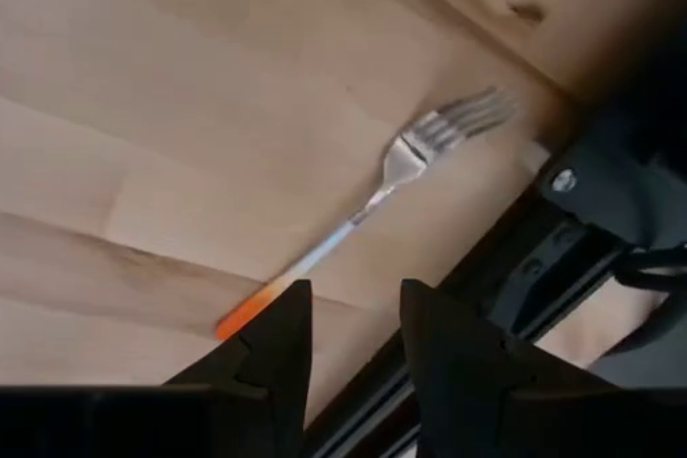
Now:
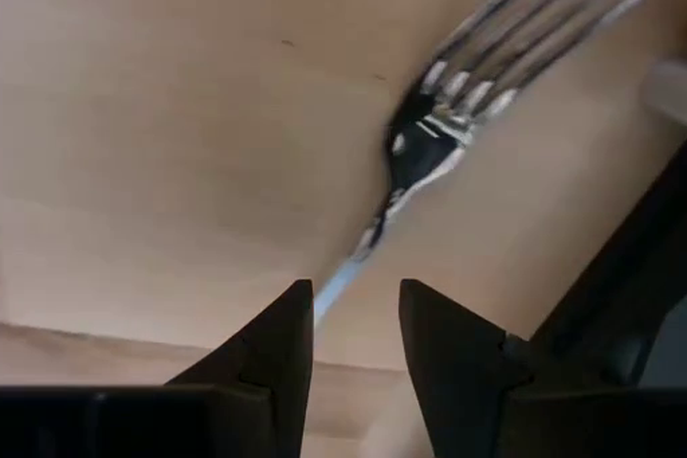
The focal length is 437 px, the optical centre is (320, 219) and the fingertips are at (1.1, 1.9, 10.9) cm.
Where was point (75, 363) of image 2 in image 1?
[137, 275]
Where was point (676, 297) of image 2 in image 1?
[516, 264]
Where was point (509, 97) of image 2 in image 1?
[458, 141]
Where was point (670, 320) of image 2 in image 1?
[511, 277]
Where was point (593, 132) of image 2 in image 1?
[492, 169]
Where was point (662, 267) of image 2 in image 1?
[511, 249]
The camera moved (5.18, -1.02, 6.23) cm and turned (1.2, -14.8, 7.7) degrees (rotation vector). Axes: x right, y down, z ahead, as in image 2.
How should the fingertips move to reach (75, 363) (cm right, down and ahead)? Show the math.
Same point in image 1: (137, 275)
Lens distortion: small
Without the rotation = (137, 275) rotated by (-1.2, 14.8, -7.7) degrees = (267, 296)
Disparity in x = 267 - 75 = 192 px
Pixels from centre = 267 - 320 = -53 px
Depth = (focal length × move right - pixels from centre × move ahead) / disparity = (437 × 5.18 - (-53) × 6.23) / 192 = (2263.66 - (-330.19)) / 192 = 2593.85 / 192 = 13.5 cm
Right of the camera = (x - centre x) × depth / focal length = (75 - 320) × 13.5 / 437 = -7.6 cm
Down from the camera = (y - centre y) × depth / focal length = (363 - 219) × 13.5 / 437 = 4.4 cm
From the fingertips = (right, down, depth) - fingertips = (-7.6, 4.4, 13.5) - (1.1, 1.9, 10.9) = (-8.7, 2.5, 2.6) cm
Between the fingers? no
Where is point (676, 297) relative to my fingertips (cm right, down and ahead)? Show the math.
Same point in image 1: (516, 264)
Lens distortion: small
Without the rotation = (516, 264) rotated by (-1.2, 14.8, -7.7) degrees = (680, 242)
Disparity in y = 242 - 297 = -55 px
Pixels from centre = 242 - 219 = 23 px
Depth = (focal length × move down - pixels from centre × move ahead) / disparity = (437 × (-1.02) - 23 × 6.23) / (-55) = (-445.74 - 143.29) / (-55) = -589.03 / (-55) = 10.7 cm
Right of the camera ≈ 8.9 cm
Down from the camera ≈ 1.9 cm
From the fingertips = (right, down, depth) - fingertips = (8.9, 1.9, 10.7) - (1.1, 1.9, 10.9) = (7.8, 0.0, -0.2) cm
Between the fingers? no
